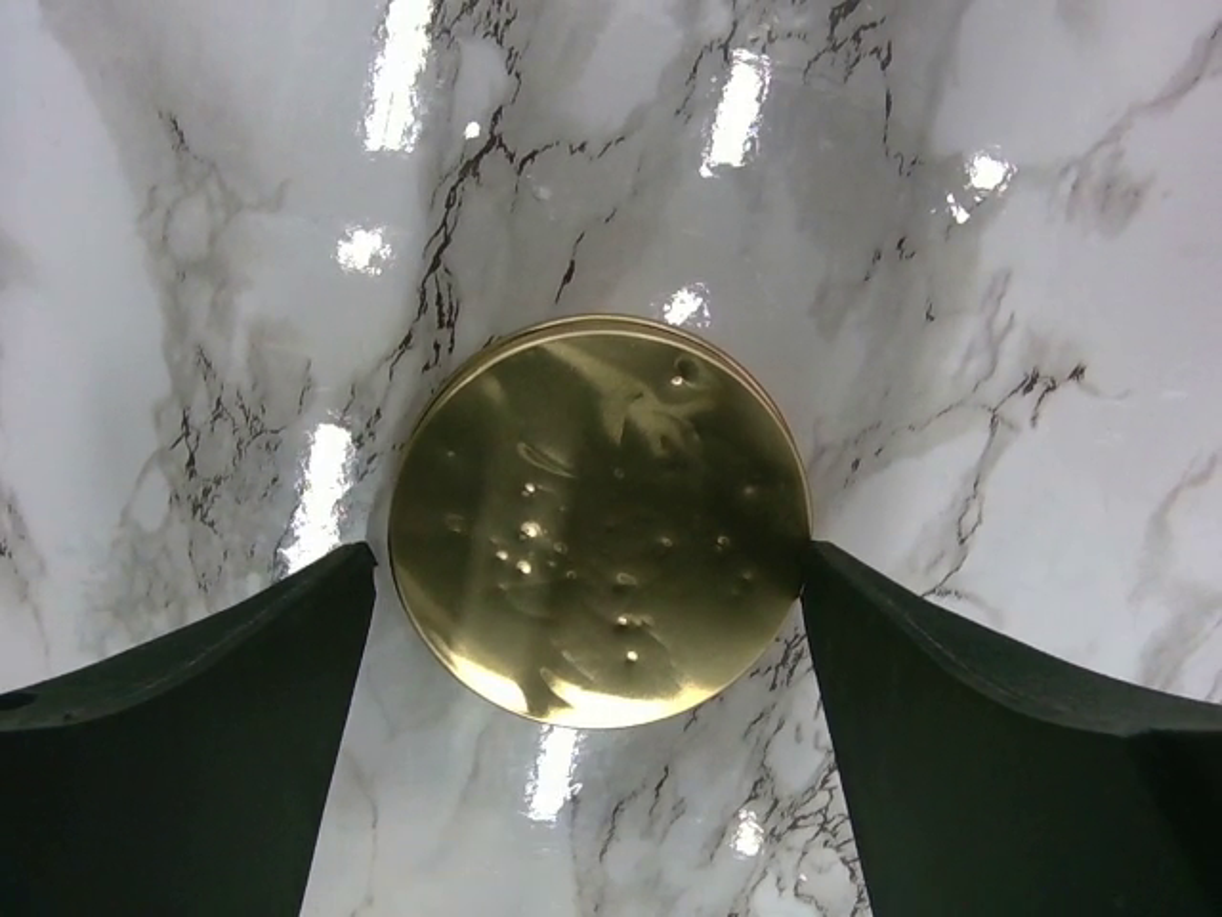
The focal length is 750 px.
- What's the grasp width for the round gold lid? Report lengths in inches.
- 3 in or so.
